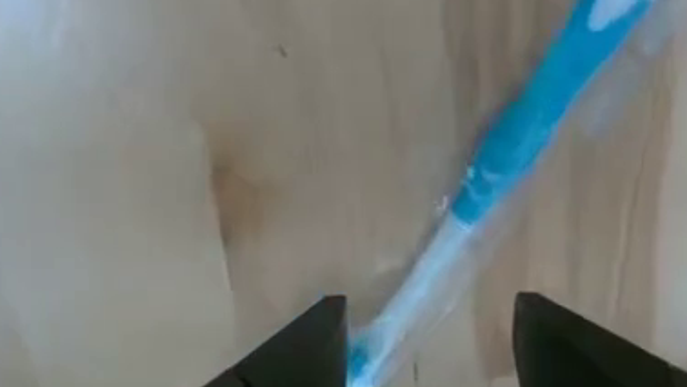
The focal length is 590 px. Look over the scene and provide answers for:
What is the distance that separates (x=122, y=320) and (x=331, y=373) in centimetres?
6.5

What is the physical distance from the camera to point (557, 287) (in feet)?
0.507

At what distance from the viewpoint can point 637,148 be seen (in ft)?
0.479

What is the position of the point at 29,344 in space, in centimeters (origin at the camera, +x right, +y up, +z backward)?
(-6.6, -3.2, -12.6)

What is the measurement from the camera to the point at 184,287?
13.1cm

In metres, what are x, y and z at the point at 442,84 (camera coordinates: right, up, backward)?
(0.022, 0.024, -0.129)

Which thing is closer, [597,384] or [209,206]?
[597,384]

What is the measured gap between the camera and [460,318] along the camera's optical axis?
15.0 cm

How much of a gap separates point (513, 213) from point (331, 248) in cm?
4.6

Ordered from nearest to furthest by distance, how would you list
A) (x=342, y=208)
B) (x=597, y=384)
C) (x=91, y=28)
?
(x=597, y=384)
(x=91, y=28)
(x=342, y=208)

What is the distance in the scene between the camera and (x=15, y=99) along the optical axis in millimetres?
112

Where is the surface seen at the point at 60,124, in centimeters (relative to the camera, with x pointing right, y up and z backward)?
(-5.3, 1.3, -11.5)

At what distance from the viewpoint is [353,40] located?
0.399ft

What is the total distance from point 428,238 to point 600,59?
0.058m

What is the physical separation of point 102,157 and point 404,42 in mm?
65

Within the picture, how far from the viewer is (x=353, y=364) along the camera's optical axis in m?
0.146

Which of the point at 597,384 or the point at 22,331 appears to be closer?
the point at 597,384

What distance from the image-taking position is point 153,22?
0.369ft

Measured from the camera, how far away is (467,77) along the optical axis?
13.0 cm

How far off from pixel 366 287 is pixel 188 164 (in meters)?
0.050

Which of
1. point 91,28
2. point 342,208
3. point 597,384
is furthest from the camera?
point 342,208

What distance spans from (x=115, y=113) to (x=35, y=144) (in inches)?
0.62

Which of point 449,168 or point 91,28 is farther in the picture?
point 449,168
